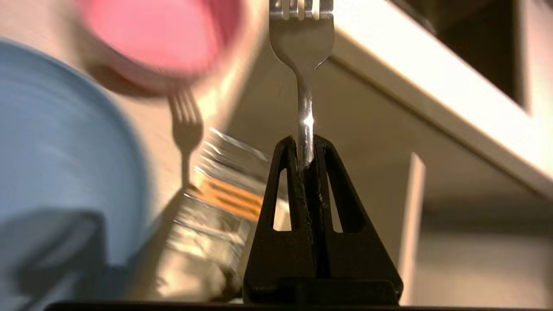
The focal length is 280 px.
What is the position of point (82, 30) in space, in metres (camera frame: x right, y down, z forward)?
(-0.154, -0.102, 0.223)

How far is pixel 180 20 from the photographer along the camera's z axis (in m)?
0.25

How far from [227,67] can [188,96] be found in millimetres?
47

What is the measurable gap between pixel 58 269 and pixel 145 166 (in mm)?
83

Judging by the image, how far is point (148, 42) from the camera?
0.769ft

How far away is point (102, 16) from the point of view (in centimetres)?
22.5

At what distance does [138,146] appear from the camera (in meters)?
0.20

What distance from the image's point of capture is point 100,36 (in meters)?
0.22

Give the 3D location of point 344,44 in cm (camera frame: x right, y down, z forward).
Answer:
(8.6, -14.5, 35.7)

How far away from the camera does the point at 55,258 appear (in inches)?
7.06

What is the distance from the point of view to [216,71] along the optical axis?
0.25 meters

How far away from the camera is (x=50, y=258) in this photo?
0.585 feet

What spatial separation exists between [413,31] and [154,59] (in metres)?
0.35

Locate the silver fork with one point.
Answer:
(302, 43)
